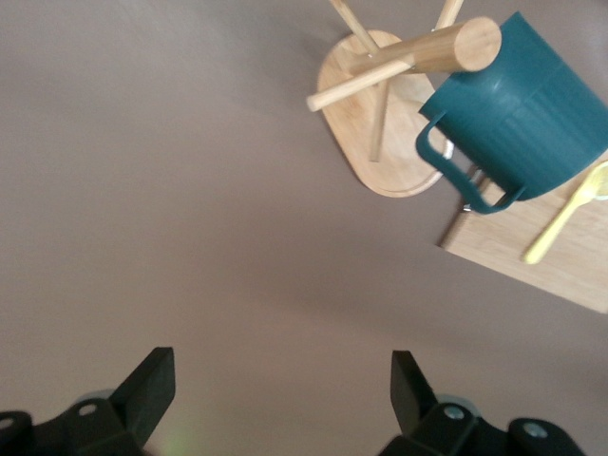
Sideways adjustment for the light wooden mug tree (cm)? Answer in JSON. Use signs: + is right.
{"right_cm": 8.0}
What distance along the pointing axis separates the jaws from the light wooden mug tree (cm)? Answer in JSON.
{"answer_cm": 18.2}
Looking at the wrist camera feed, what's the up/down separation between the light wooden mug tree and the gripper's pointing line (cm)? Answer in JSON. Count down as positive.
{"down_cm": -17.0}
